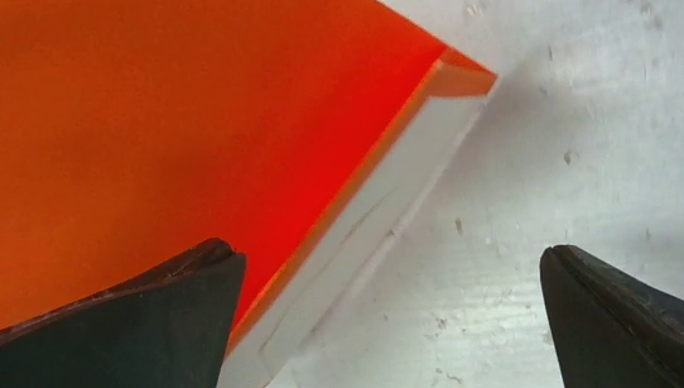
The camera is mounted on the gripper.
**Question:** Checking: how far is the spot at pixel (481, 56) from the spot at pixel (456, 373)? Answer in inches. Digits only.
**Answer:** 6.2

**Question:** camera to the spot at pixel (456, 373) distance pls
Answer in inches. Digits only.
**Answer:** 10.8

**Question:** Do you think the spot at pixel (617, 293) or the spot at pixel (215, 286) is closer to the camera?
**Answer:** spot at pixel (617, 293)

**Question:** How far is the spot at pixel (420, 257) from where the picture was taken? Answer in inches. Digits only.
**Answer:** 11.0

**Question:** Distance from camera to the spot at pixel (171, 316): does it exceed 3 in?
**Answer:** Yes.

**Question:** Work out how much farther the spot at pixel (481, 56) lies from the camera than the spot at pixel (601, 345) does. Answer in inches. Digits only.
**Answer:** 5.8

**Question:** How much is the distance from the spot at pixel (617, 293) to the spot at pixel (215, 286)? Answer in inches. Digits only.
**Answer:** 3.5

